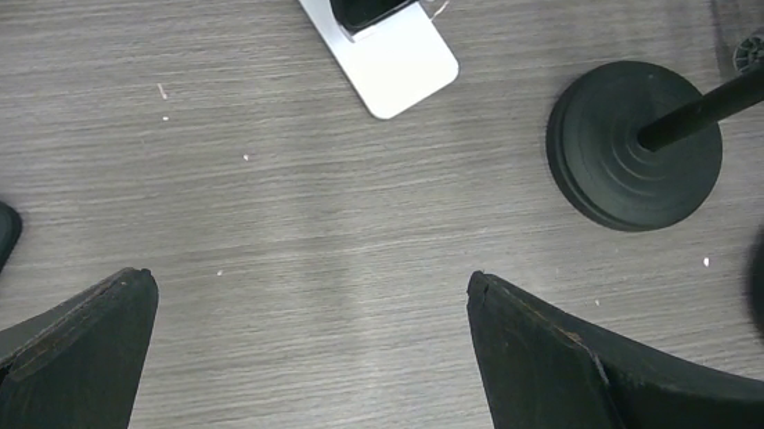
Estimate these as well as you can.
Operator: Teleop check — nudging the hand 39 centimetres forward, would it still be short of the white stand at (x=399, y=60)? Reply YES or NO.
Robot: NO
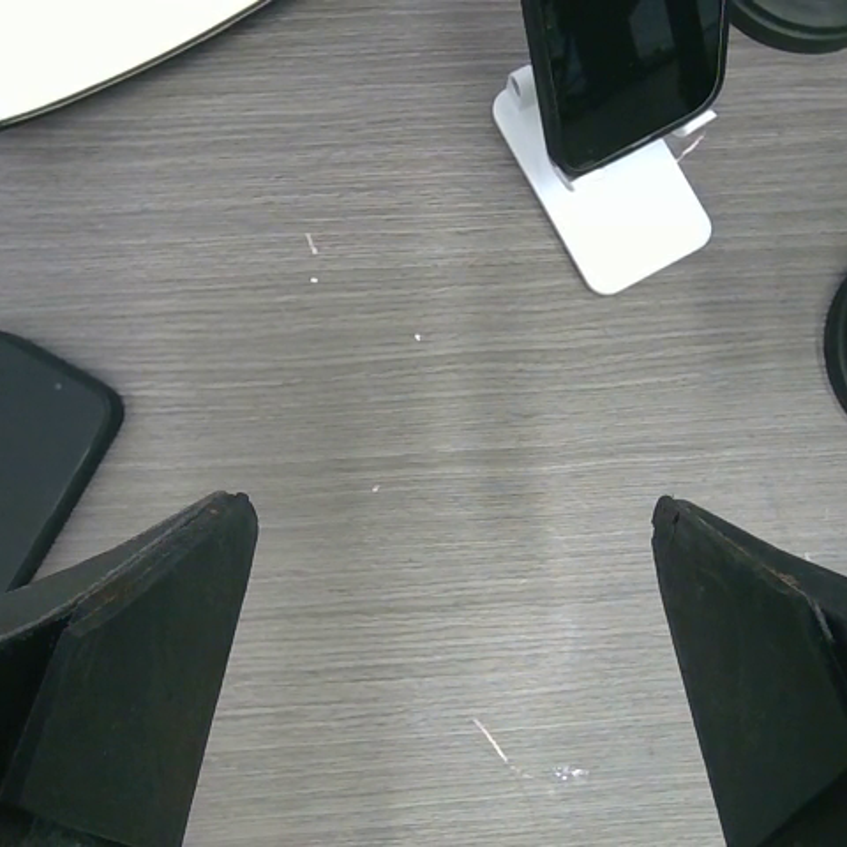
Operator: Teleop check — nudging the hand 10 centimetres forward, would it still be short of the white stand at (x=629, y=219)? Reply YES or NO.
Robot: YES
